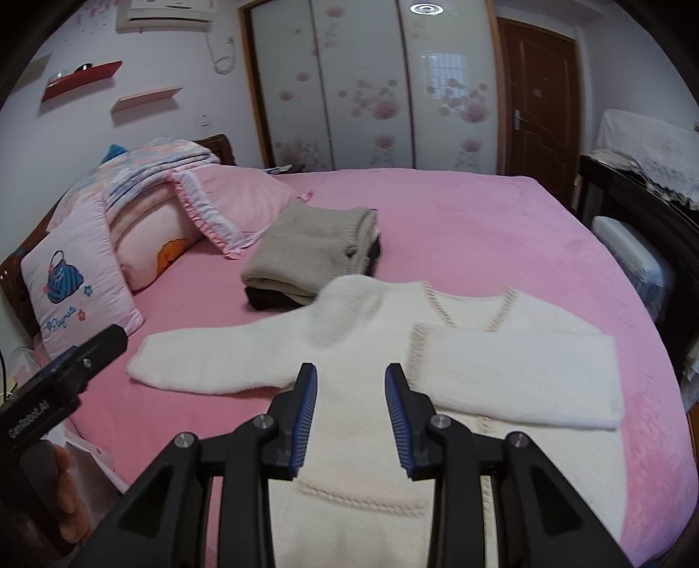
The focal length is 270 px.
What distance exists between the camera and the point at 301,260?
49.3 cm

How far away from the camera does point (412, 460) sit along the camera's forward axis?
66 millimetres

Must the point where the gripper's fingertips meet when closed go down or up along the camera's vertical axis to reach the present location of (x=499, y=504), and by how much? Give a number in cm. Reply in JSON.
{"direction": "down", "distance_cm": 2.2}

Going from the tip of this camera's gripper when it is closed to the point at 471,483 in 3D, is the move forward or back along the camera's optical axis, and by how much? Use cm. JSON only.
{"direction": "back", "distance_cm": 7.9}

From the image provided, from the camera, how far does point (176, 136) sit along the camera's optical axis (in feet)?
3.872

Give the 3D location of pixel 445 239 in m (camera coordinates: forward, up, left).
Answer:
(0.660, 0.160, -0.250)

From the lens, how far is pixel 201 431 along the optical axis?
30.9cm

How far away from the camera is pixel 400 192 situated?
100.4 centimetres

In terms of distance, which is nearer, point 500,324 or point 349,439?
point 349,439

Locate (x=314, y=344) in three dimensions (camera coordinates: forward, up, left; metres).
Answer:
(0.398, -0.066, 0.054)

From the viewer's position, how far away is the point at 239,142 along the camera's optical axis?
5.703ft

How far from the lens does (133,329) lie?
499mm

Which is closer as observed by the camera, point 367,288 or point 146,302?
point 367,288

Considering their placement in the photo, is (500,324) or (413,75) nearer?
(500,324)

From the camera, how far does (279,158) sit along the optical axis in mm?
2114

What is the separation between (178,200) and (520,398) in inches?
39.44

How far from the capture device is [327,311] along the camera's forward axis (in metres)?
0.422

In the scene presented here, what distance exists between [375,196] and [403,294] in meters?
0.653

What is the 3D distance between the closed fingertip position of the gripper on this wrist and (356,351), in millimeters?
261

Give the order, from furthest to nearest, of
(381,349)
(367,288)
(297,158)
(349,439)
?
(297,158)
(367,288)
(381,349)
(349,439)

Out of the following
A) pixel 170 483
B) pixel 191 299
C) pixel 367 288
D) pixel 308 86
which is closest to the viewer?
pixel 170 483

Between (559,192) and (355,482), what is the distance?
3.030 m

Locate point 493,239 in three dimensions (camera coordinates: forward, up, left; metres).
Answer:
(0.633, 0.165, -0.387)

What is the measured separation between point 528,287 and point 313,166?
2.094 m

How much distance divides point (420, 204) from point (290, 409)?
0.918 m

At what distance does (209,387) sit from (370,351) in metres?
0.257

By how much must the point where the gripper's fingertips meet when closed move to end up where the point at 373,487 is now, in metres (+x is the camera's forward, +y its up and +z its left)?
(0.106, -0.164, -0.024)
